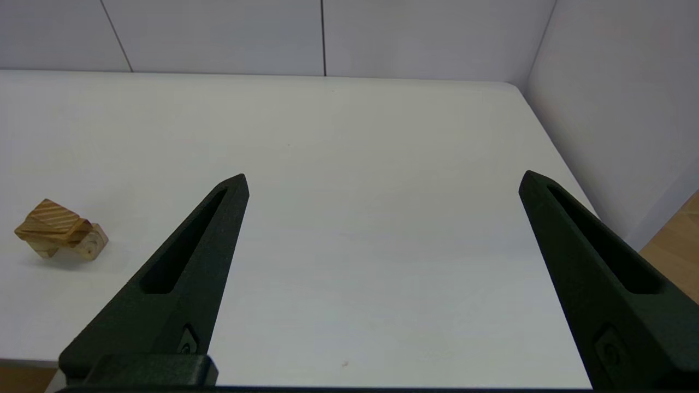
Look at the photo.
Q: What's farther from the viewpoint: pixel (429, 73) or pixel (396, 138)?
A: Pixel (429, 73).
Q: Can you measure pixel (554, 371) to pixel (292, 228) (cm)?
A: About 28.6 cm.
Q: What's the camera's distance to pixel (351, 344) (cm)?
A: About 30.7 cm.
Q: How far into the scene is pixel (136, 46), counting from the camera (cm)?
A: About 69.2 cm.
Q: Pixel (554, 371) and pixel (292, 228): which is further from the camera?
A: Pixel (292, 228).
